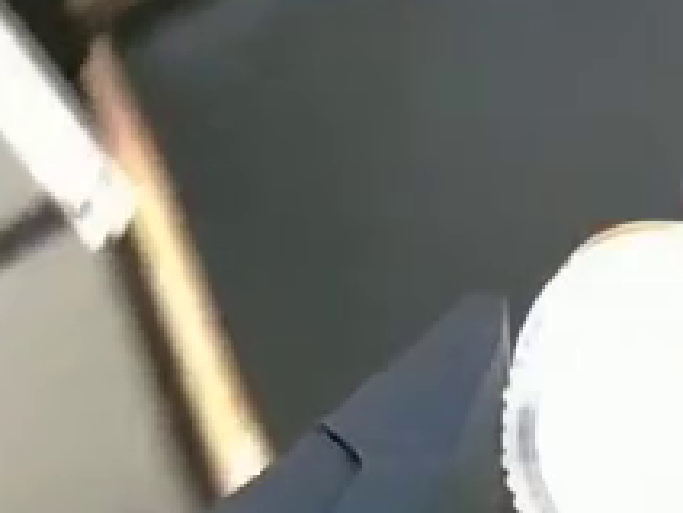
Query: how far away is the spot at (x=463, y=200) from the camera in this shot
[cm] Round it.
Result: 46 cm
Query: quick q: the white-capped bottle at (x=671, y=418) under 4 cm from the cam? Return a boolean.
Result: false
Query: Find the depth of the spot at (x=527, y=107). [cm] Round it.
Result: 46 cm
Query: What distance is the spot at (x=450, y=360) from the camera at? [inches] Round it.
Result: 4 in
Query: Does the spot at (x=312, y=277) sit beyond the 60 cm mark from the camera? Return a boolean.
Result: false
